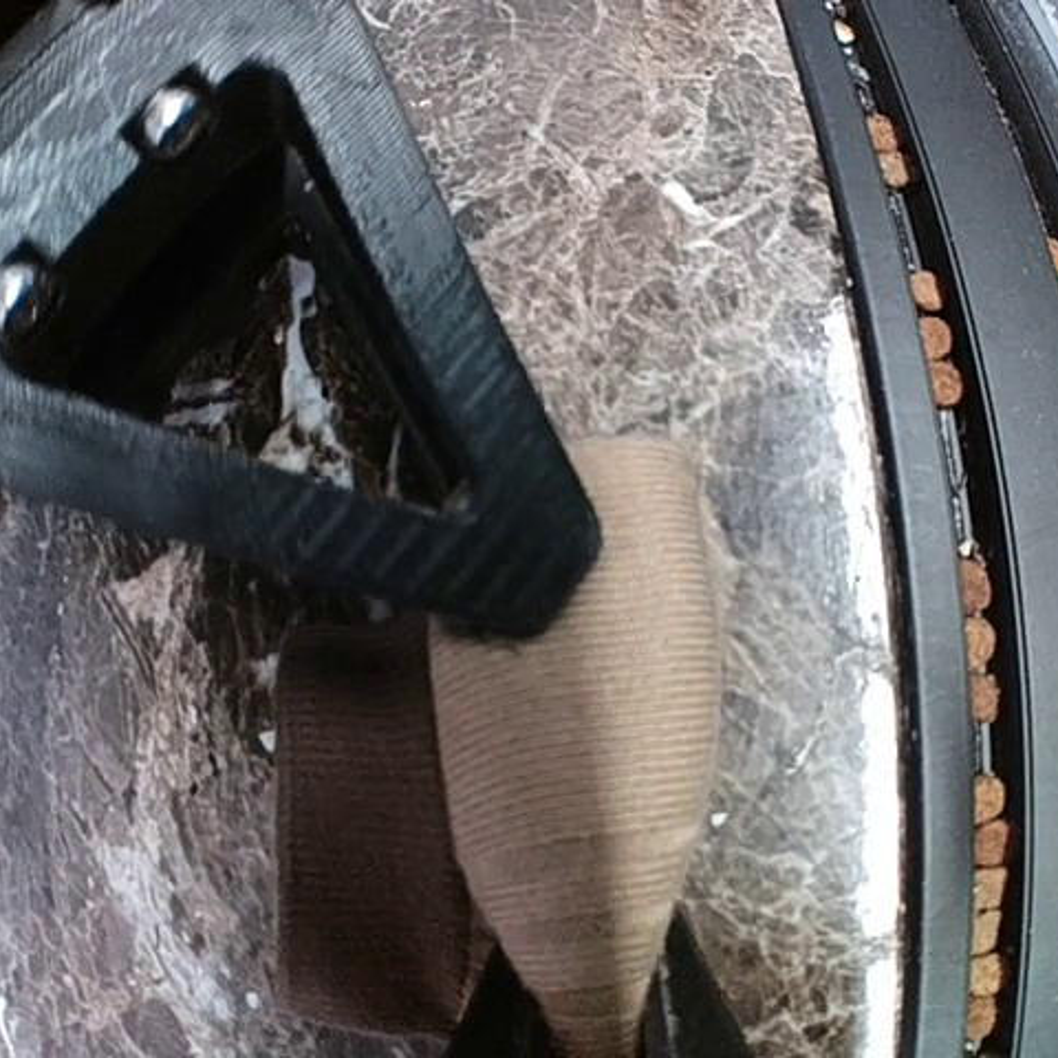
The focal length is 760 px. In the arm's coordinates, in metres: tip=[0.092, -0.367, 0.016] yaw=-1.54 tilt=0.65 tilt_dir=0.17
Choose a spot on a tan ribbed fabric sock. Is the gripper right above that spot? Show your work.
Tan ribbed fabric sock: pixel (580, 728)
Going straight down, the gripper lands at: (597, 931)
Gap right in the image ≈ 0.000 m
Gap up in the image ≈ 0.029 m
Image right, in the arm's axes = (cos(yaw), sin(yaw)) = (cos(-1.54), sin(-1.54)) = (0.031, -1.000)
Image up, in the arm's axes = (-sin(yaw), cos(yaw)) = (1.000, 0.031)
Move = gap right * image right + gap up * image up = 0.000 * (0.031, -1.000) + 0.029 * (1.000, 0.031) = (0.029, 0.001) m
Target = tip + move = (0.092, -0.367) + (0.029, 0.001) = (0.121, -0.366) m
Length of the move = sqrt(0.029^2 + 0.001^2) = 0.029 m
Lined up (within 0.02 m)? 0.029 >= 0.02, so no
